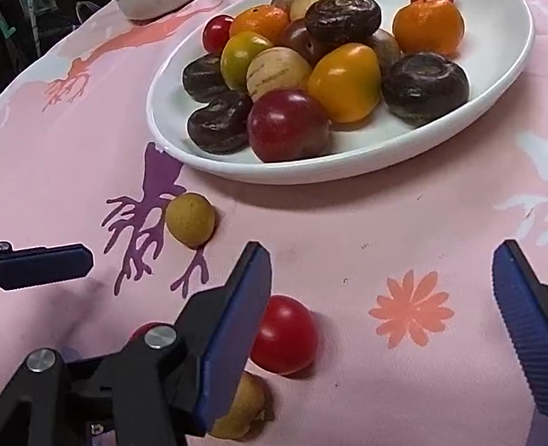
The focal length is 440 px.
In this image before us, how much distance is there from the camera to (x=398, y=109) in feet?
0.681

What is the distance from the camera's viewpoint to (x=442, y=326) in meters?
0.153

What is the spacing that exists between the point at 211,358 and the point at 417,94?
0.164 meters

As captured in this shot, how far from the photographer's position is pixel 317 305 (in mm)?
181

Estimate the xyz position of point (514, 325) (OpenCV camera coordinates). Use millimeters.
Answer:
(58, 28, 97)

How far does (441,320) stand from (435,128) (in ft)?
0.258

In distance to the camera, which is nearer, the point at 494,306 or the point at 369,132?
the point at 494,306

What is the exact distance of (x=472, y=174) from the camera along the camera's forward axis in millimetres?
188

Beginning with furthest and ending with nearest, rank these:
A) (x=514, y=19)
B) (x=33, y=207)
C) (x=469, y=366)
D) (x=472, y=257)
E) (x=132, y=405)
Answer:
(x=33, y=207) > (x=514, y=19) > (x=472, y=257) > (x=469, y=366) > (x=132, y=405)

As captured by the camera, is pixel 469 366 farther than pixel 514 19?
No

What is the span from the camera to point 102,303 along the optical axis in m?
0.227

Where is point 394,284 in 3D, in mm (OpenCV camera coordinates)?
(48, 26, 172)

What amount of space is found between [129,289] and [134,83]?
224mm

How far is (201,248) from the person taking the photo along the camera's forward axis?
0.732 feet

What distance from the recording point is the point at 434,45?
0.229 meters

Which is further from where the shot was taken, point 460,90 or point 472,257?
point 460,90

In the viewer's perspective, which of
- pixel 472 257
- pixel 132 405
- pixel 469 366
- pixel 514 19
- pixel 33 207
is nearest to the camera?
pixel 132 405

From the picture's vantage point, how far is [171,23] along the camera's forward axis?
17.31 inches

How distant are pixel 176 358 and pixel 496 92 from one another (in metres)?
0.168

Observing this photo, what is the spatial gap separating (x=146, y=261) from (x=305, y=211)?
0.092m

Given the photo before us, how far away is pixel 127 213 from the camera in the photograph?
265mm

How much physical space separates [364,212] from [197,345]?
12.9 cm

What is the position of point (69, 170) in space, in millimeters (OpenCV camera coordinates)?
(-166, -33, 323)
